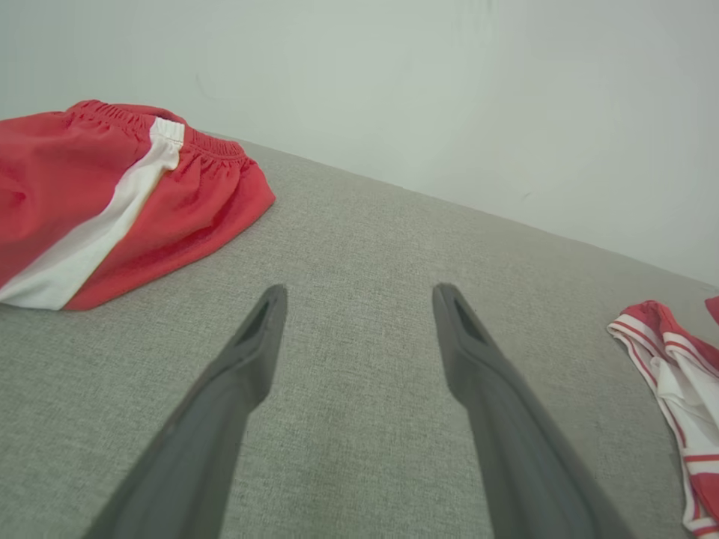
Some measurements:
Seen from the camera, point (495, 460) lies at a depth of 0.067 meters.
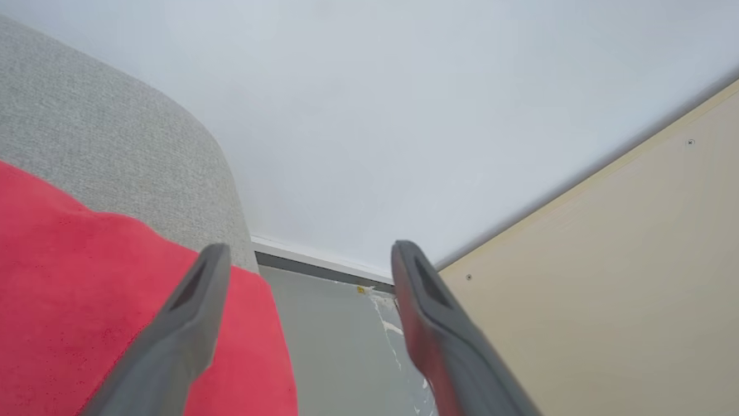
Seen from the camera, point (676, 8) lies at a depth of 0.596 meters.
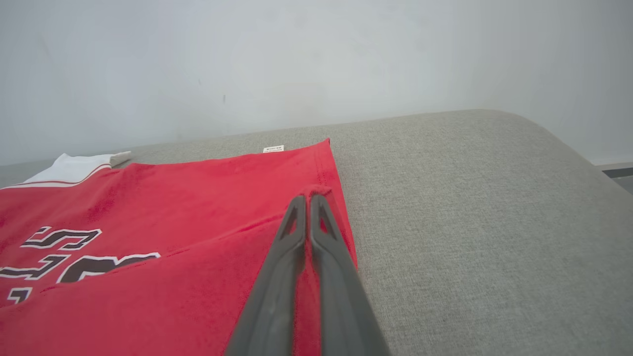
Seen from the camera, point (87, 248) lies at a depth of 0.199 meters.
